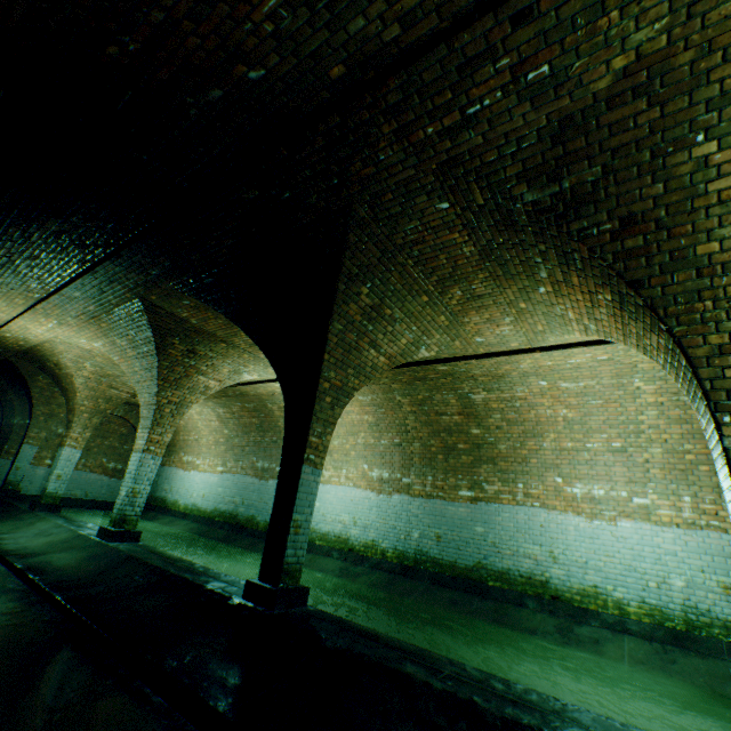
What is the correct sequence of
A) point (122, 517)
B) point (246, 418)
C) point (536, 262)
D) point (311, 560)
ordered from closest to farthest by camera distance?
1. point (536, 262)
2. point (122, 517)
3. point (311, 560)
4. point (246, 418)

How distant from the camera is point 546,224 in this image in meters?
3.44

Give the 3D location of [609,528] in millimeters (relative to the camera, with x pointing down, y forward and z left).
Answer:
(3117, 7000, -4670)

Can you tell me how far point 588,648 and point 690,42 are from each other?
7.83m

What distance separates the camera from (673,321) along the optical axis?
315 cm

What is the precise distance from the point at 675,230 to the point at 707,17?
1372mm

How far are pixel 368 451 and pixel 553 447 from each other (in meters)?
4.88

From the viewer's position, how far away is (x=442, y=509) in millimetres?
8922

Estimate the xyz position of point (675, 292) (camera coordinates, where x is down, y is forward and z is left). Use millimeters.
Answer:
(-617, 3111, -2640)

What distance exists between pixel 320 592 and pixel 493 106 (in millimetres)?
8963

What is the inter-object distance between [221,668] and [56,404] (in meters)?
15.0

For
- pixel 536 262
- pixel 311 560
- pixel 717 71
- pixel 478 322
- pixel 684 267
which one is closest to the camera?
pixel 717 71

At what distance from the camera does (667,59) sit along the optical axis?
2420 millimetres

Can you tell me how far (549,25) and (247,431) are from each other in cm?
1354

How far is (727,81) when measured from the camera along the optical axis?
2.42 meters

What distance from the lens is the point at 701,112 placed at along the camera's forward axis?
2566 mm

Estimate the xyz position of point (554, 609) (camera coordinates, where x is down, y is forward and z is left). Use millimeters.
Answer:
(4629, 6938, -3588)

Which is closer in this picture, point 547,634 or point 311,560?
point 547,634

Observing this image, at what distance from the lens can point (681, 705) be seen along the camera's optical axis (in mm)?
4773

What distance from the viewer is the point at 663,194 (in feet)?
9.60

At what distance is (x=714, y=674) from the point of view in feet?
17.5

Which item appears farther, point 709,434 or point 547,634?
point 547,634

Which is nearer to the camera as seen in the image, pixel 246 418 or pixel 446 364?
pixel 446 364
